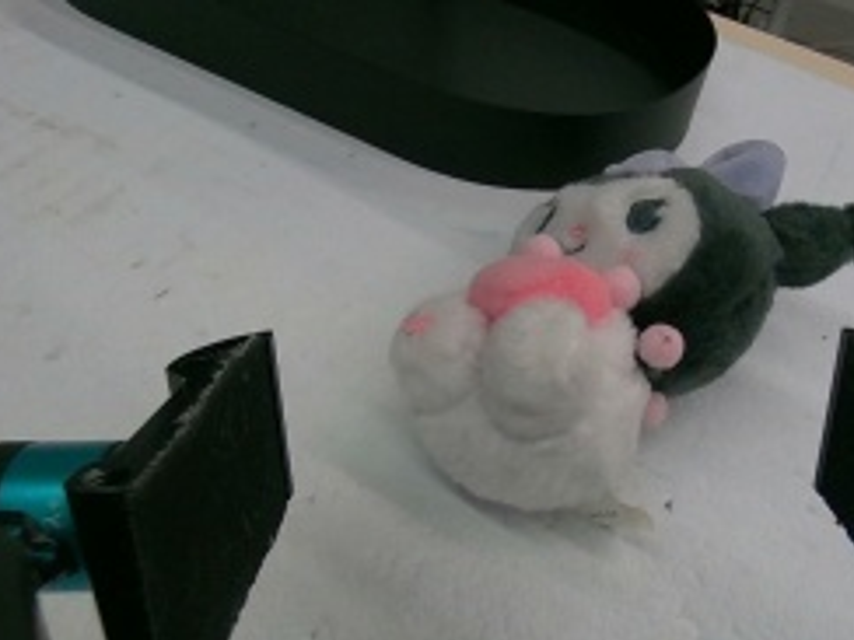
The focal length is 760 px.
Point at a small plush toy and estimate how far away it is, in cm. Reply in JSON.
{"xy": [516, 351], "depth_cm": 14.4}
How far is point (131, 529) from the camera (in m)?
0.068
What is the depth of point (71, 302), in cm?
20.5
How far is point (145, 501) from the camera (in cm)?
7.0
